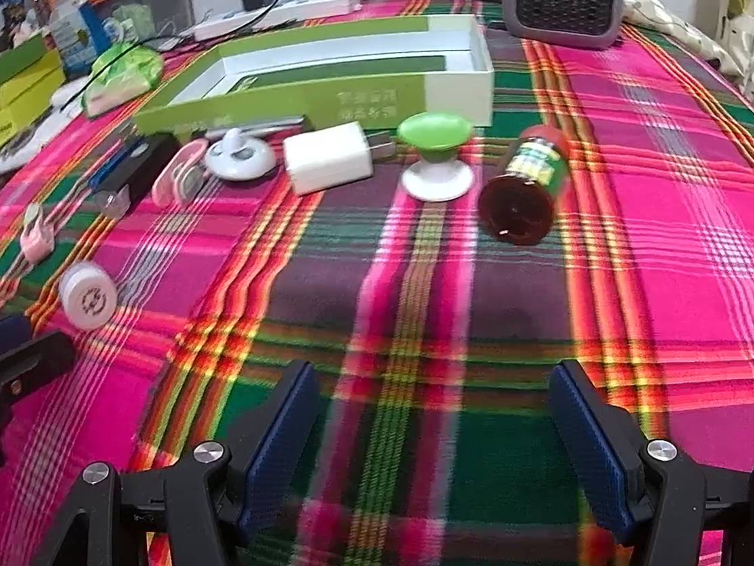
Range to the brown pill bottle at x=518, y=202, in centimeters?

15.2 cm

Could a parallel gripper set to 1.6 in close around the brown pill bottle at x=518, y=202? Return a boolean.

true

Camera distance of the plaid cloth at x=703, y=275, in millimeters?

148 mm

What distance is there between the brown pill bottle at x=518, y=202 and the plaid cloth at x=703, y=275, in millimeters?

86 mm

